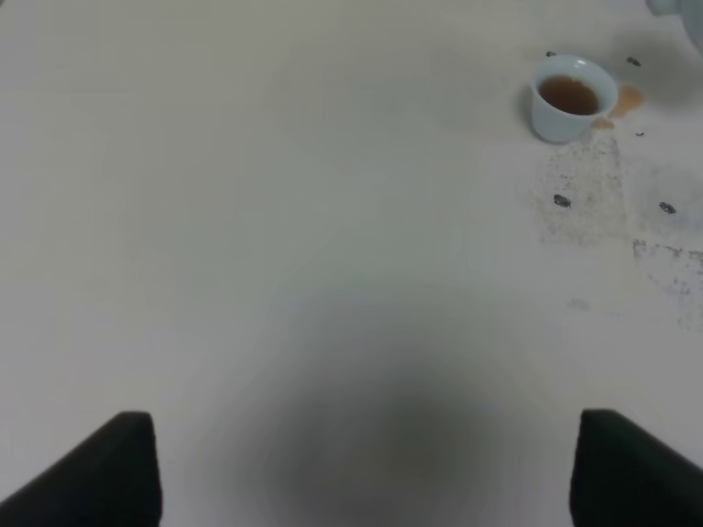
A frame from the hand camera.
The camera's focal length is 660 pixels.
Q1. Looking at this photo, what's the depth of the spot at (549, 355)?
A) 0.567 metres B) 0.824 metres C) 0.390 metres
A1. C

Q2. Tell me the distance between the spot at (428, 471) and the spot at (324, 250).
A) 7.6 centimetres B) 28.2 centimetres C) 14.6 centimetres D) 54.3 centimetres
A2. C

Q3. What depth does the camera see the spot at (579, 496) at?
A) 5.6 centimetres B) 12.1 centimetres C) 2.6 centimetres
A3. B

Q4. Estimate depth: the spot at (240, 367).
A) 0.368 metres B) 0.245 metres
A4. A

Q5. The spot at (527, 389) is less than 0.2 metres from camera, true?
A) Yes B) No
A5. B

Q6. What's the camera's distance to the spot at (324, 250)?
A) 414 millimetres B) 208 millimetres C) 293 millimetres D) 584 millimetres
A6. A

